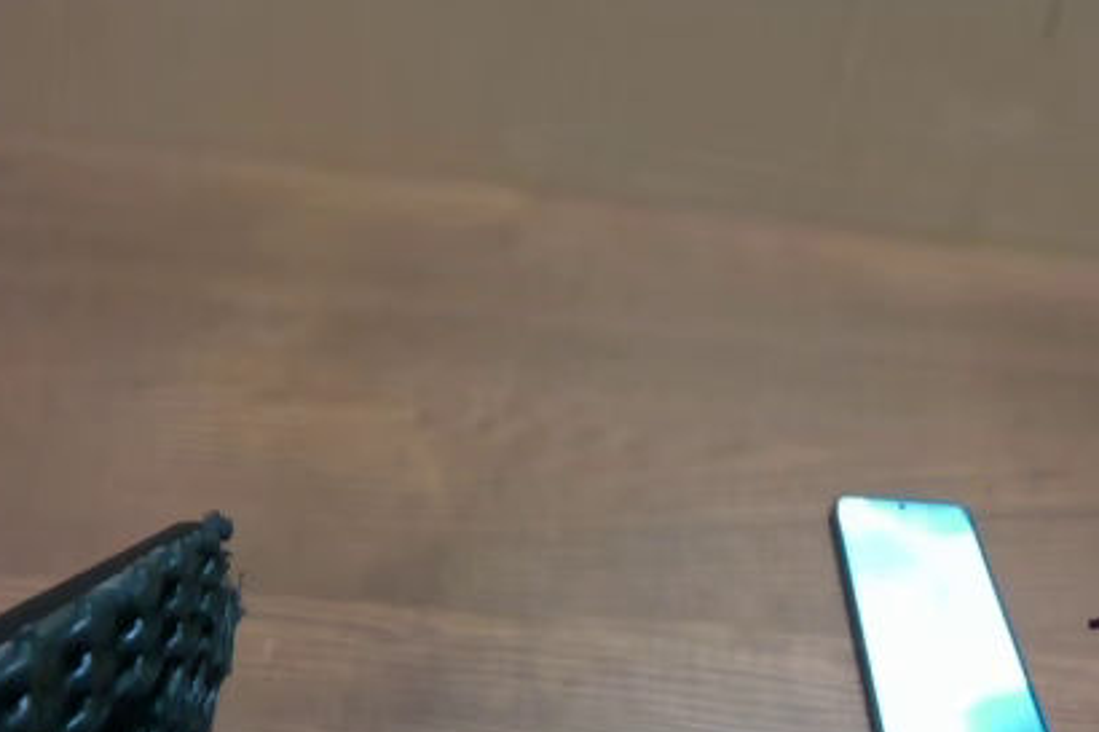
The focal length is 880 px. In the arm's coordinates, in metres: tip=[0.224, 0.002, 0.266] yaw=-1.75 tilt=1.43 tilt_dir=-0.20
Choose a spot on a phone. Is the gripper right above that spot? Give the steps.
Phone: pixel (950, 690)
Spot straight below the gripper: below the image
Offset right in the image ≈ 0.178 m
Offset up in the image ≈ 0.154 m
Image right, in the arm's axes = (cos(yaw), sin(yaw)) = (cos(-1.75), sin(-1.75)) = (-0.178, -0.984)
Image up, in the arm's axes = (-sin(yaw), cos(yaw)) = (0.984, -0.178)
Move = offset right · image right + offset up · image up = 0.178 · (-0.178, -0.984) + 0.154 · (0.984, -0.178) = (0.120, -0.203) m
New position = tip + move = (0.224, 0.002) + (0.120, -0.203) = (0.344, -0.201) m
Distance to move = √(0.120² + (-0.203)²) = 0.236 m
Lined up (within 0.02 m)? 0.236 ≥ 0.02, so no
